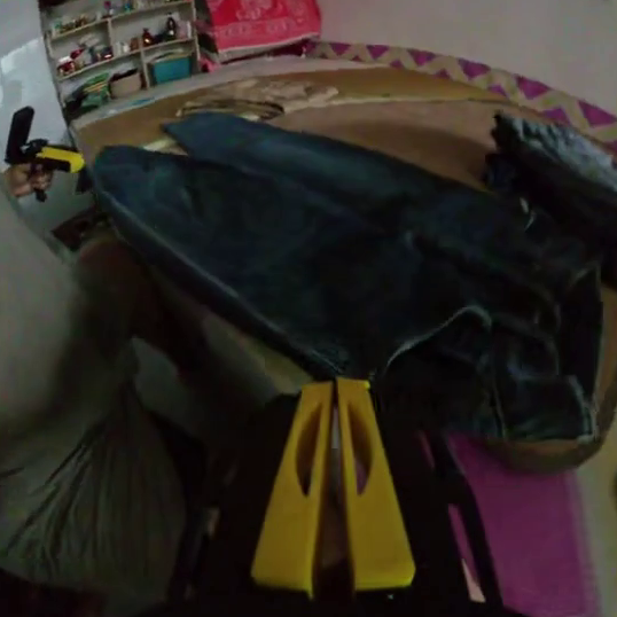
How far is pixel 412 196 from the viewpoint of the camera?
54.7cm

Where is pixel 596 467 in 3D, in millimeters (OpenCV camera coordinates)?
(299, 145, 220)

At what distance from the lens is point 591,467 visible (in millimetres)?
221

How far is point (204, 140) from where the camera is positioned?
85.9cm

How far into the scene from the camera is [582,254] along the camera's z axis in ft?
1.262

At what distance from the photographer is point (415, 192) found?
0.562 meters

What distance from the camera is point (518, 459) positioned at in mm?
236

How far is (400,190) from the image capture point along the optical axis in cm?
56.8

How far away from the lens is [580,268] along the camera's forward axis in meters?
0.357

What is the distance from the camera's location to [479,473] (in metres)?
0.240

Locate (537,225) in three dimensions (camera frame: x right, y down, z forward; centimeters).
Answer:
(37.8, -16.1, 46.3)
